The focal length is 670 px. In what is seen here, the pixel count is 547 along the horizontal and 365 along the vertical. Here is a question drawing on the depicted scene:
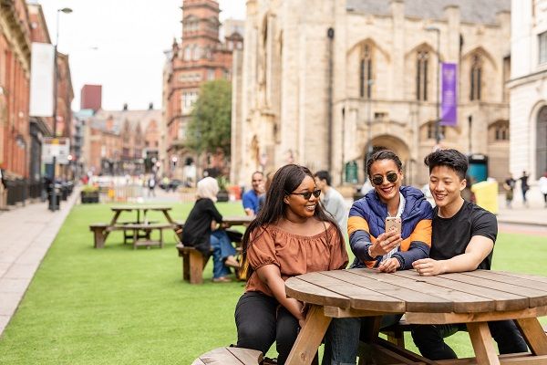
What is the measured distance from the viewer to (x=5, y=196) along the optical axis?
88.2 ft

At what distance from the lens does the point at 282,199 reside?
4.47 metres

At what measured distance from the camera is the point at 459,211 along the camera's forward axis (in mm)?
4438

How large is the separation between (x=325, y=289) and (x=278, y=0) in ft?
182

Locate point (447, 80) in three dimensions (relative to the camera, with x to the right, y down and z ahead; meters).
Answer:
(11.27, -6.60, 43.34)

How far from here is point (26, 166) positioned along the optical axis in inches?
1640

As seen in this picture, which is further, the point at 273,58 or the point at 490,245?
the point at 273,58

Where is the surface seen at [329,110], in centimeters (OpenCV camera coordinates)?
(440, -562, 5241)

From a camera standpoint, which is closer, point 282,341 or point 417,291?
point 417,291

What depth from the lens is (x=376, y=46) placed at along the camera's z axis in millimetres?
54156

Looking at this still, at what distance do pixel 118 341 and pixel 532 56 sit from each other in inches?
1287

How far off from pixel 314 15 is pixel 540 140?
79.2ft

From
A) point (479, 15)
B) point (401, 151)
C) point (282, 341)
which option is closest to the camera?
point (282, 341)

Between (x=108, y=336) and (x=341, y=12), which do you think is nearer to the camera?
(x=108, y=336)

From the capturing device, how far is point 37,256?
12.0 m

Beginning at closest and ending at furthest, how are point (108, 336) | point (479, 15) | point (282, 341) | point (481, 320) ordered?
point (481, 320) → point (282, 341) → point (108, 336) → point (479, 15)

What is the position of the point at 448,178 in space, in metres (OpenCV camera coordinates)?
(1.14, -0.03, 4.36)

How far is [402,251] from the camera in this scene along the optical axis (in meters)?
4.42

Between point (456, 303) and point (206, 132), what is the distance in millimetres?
72604

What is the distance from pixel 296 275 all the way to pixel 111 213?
78.6 feet

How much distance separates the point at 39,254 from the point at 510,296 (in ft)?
35.0

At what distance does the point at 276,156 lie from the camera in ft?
186

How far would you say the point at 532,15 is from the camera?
34219mm
